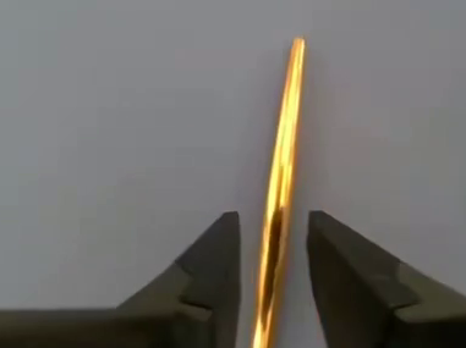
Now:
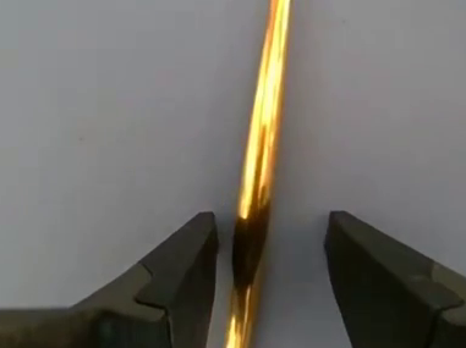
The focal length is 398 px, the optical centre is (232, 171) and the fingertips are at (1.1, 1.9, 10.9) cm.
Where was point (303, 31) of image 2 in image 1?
[313, 93]
